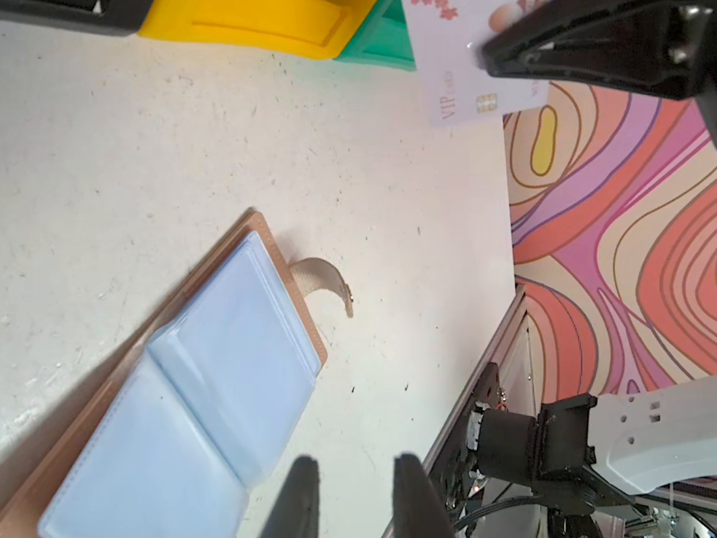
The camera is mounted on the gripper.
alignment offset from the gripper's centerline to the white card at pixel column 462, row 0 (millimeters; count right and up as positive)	(41, 70)
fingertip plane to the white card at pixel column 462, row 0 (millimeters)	142
